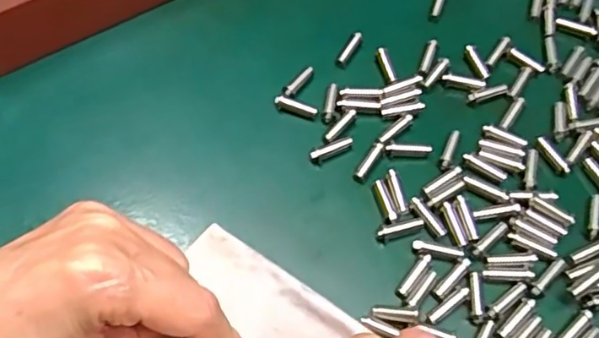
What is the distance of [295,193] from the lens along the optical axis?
0.277 m

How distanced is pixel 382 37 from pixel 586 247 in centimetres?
14.2

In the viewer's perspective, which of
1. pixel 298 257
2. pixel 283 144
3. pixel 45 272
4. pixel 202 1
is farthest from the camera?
pixel 202 1

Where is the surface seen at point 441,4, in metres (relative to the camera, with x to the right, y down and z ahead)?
(0.077, -0.089, 0.331)

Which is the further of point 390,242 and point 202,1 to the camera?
point 202,1

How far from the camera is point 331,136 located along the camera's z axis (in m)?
0.288

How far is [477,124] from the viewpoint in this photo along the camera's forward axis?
29.3 cm

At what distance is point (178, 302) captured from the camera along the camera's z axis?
19.4 cm

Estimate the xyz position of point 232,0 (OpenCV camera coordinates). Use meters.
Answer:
(-0.037, -0.093, 0.336)

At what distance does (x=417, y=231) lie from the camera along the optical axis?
267mm

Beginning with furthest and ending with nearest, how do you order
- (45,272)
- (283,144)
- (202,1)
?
(202,1), (283,144), (45,272)

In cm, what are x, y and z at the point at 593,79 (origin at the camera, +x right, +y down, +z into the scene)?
(14.6, -4.5, 30.5)

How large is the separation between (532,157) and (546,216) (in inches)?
1.21

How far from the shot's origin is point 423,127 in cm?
29.5

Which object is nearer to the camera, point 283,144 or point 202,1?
point 283,144

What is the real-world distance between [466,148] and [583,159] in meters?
0.054

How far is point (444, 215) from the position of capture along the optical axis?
0.268 meters

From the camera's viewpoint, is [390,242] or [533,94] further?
[533,94]

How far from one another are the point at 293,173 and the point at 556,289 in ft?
0.404

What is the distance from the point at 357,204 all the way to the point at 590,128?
119 millimetres

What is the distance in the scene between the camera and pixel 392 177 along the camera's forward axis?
27.6cm

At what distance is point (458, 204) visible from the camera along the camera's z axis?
27.0 cm

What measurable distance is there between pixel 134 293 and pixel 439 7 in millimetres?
229
